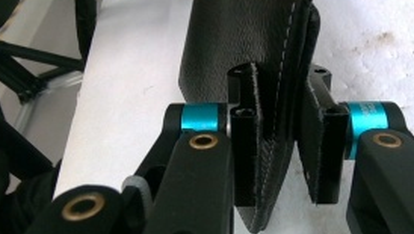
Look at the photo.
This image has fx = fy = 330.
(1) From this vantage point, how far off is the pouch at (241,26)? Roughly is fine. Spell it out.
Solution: one hundred eighteen millimetres
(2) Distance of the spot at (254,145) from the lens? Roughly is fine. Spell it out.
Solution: eighty-five millimetres
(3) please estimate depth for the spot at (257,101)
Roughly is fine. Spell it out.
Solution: ninety-one millimetres
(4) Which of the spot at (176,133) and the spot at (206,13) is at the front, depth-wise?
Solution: the spot at (176,133)
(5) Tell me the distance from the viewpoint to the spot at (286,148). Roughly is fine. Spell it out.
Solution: one hundred two millimetres
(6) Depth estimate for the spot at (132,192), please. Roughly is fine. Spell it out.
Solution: seventy-one millimetres
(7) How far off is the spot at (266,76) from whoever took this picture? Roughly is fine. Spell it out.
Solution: one hundred millimetres
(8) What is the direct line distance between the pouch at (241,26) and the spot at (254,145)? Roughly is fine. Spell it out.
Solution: fifty-two millimetres
